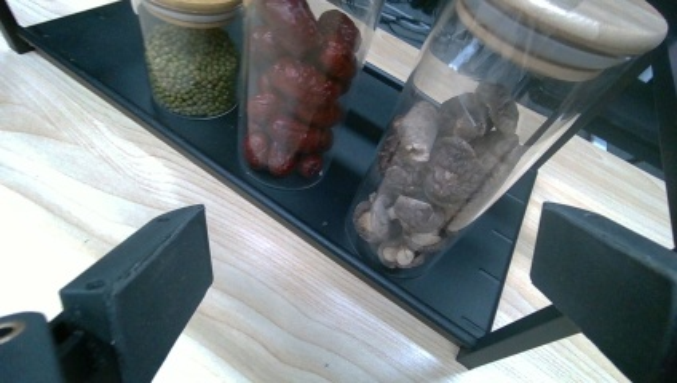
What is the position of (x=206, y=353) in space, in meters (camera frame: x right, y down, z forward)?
(-0.061, 0.075, 0.160)

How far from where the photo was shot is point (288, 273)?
7.67 inches

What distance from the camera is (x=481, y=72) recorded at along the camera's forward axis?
11.5cm

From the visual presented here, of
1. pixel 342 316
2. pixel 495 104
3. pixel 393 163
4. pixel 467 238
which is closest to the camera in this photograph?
pixel 495 104

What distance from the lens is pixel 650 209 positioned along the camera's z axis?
321mm

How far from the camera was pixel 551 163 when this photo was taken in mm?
325

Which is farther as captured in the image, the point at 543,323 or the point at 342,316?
the point at 342,316

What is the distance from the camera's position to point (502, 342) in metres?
0.155

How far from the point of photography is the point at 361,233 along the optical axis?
195mm

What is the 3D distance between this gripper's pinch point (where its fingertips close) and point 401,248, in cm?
7.5

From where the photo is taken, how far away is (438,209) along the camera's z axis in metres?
0.156

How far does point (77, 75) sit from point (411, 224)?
9.69 inches

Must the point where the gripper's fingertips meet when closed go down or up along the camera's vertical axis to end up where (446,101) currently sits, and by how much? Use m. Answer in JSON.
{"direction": "up", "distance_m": 0.040}

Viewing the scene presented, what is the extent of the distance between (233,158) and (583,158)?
334 millimetres

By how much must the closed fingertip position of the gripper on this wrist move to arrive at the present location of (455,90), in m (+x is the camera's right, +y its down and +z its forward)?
(0.033, -0.043, 0.012)

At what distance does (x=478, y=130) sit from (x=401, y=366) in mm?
123

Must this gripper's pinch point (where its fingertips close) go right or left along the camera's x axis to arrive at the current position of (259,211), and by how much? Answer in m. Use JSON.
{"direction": "left", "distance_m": 0.057}

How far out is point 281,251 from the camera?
202mm

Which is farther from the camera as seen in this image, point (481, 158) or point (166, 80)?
point (166, 80)

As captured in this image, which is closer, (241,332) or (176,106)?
(241,332)

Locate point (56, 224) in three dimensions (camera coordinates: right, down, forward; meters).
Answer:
(-0.147, 0.017, 0.180)

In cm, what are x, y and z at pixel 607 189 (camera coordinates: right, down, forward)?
(25.3, -0.2, 32.3)

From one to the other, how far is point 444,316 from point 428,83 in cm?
12.5

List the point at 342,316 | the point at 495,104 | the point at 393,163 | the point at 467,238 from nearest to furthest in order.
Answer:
the point at 495,104
the point at 393,163
the point at 342,316
the point at 467,238

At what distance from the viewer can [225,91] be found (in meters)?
0.249
